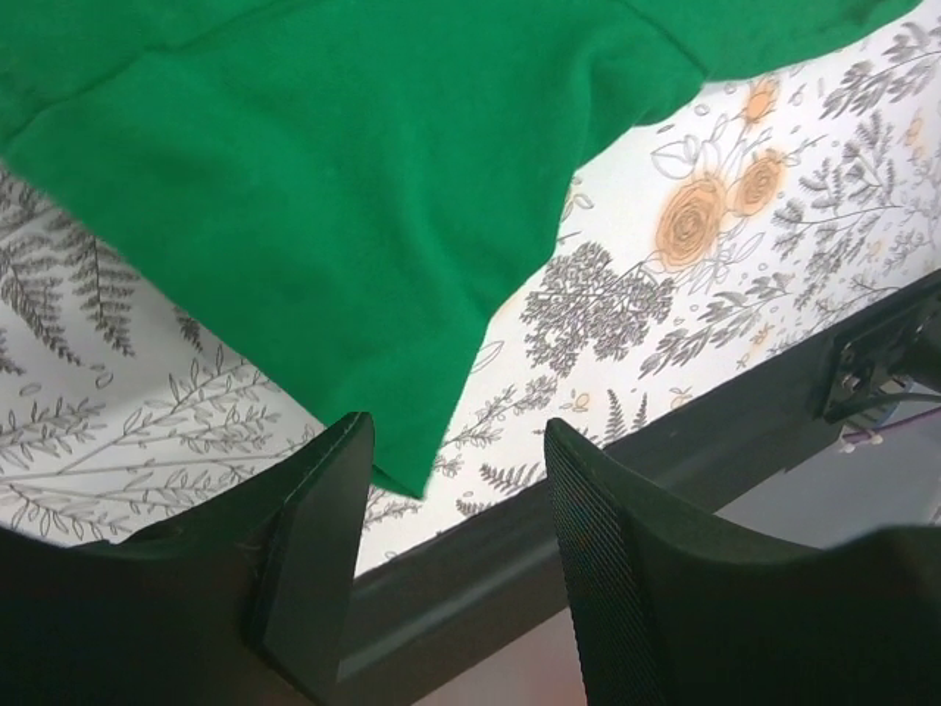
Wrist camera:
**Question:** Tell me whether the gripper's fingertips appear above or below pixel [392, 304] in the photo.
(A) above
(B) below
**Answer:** B

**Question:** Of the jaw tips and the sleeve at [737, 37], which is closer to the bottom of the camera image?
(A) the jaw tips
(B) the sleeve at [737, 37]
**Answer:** A

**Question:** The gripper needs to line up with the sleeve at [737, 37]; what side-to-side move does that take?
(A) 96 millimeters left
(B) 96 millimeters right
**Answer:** B

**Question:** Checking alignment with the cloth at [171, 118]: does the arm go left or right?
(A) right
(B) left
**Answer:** B

